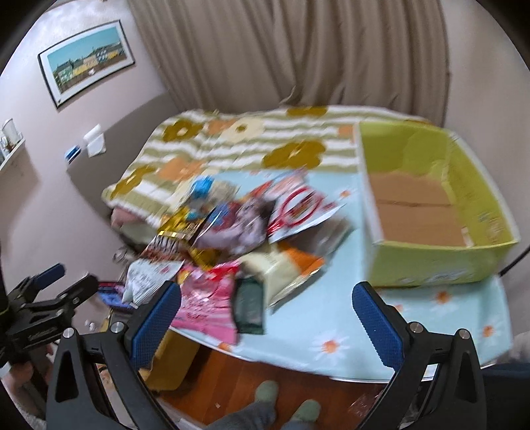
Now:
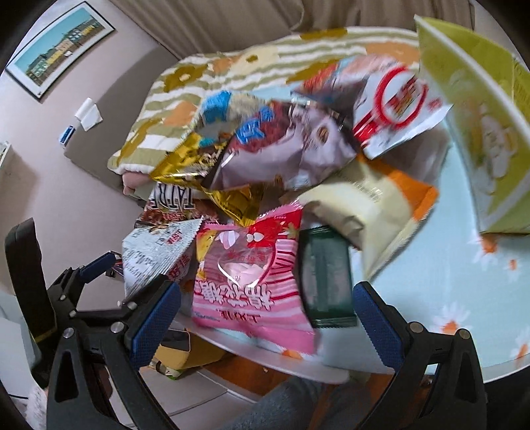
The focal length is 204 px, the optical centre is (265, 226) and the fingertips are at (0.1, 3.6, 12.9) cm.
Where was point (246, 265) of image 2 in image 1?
[204, 289]
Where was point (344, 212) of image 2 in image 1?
[256, 269]
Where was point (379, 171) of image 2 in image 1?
[281, 248]
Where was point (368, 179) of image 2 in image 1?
[273, 252]
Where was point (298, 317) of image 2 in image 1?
[230, 322]
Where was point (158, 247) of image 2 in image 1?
[155, 273]
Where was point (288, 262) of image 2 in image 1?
[226, 291]
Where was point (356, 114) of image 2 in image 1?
[271, 217]
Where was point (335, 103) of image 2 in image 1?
[264, 208]
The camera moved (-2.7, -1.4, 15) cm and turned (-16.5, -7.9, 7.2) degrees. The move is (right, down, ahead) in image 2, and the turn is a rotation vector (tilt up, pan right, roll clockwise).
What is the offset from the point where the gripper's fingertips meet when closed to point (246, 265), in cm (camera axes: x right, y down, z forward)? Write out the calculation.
Match in image 1: (204, 289)
Lens distortion: too large to triangulate
Depth by eye ≈ 17.3 cm
Right of the camera = (x − centre x) × depth / focal length = (246 − 265) × 17.3 / 204 = -1.6 cm
Down from the camera = (y − centre y) × depth / focal length = (265 − 226) × 17.3 / 204 = 3.3 cm
Offset = (right, down, depth) − fingertips = (-1.6, 3.3, 17.3) − (0.1, 3.6, 12.9) = (-1.7, -0.3, 4.4) cm
Would closing now pinch that exact spot? no
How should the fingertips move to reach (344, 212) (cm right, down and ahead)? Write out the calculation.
Match in image 1: (256, 269)
Lens distortion: small
Without the rotation = (256, 269) rotated by (16.5, 7.9, -7.2) degrees = (286, 209)
Disparity in x = 286 − 344 = -58 px
Pixels from centre = 286 − 265 = 21 px
Depth = (focal length × move right − pixels from centre × move ahead) / disparity = (204 × (-2.7) − 21 × 15) / (-58) = (-550.8 − 315) / (-58) = -865.8 / (-58) = 14.9 cm
Right of the camera ≈ 6.1 cm
Down from the camera ≈ -1.1 cm
Offset = (right, down, depth) − fingertips = (6.1, -1.1, 14.9) − (0.1, 3.6, 12.9) = (6.0, -4.7, 2.0) cm
Would closing now pinch that exact spot? no
